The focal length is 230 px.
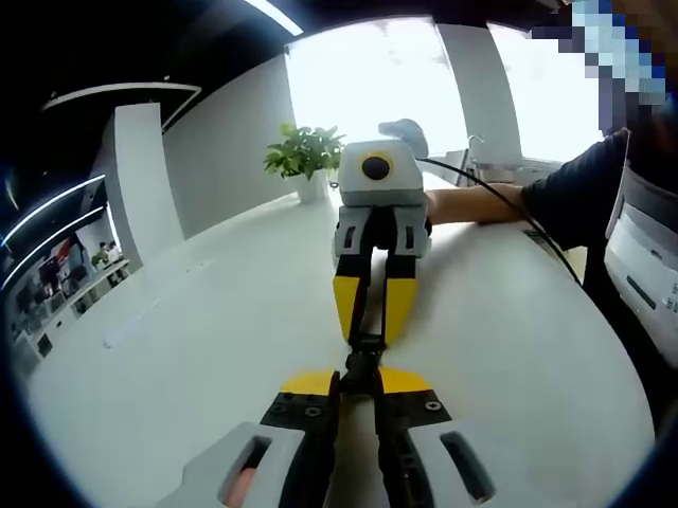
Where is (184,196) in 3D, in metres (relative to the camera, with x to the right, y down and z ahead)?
(-2.371, -1.005, 2.484)

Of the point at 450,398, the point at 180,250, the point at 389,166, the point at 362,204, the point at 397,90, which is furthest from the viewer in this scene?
the point at 397,90

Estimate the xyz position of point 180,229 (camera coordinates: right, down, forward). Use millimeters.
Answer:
(-2029, -444, 2117)

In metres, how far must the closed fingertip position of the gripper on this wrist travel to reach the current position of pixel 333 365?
0.033

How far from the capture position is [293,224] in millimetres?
585

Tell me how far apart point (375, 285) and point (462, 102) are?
2293 millimetres

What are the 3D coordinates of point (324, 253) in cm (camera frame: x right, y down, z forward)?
(-3.9, -2.0, 34.9)

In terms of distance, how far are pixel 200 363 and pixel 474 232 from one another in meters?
0.398

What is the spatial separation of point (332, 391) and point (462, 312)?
13.2 cm

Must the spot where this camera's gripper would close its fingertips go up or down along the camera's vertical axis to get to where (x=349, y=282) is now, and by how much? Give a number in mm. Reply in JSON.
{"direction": "up", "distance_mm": 38}

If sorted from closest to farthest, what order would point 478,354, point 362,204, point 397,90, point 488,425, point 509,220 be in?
point 488,425 < point 478,354 < point 362,204 < point 509,220 < point 397,90

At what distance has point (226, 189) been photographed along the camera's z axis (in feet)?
7.731

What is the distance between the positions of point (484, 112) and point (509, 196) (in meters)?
2.088

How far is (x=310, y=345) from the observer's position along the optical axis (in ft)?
0.562

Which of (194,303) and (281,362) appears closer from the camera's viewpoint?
(281,362)

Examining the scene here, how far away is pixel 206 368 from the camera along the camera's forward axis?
155 mm

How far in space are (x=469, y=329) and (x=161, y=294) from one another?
19.97 inches

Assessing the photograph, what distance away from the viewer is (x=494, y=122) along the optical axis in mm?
1513

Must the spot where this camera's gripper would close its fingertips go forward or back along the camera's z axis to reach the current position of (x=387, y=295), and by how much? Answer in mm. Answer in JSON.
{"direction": "forward", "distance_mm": 35}

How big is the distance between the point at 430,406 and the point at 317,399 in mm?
45

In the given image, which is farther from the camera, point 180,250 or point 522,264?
point 180,250

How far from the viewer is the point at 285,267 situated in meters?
0.327

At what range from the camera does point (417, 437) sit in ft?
0.168

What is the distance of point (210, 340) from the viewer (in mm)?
192

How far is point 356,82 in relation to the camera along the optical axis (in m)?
1.692

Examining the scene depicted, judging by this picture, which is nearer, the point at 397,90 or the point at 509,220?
the point at 509,220

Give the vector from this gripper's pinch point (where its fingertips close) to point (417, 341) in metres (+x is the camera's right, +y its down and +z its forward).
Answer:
(0.053, 0.005, 0.030)
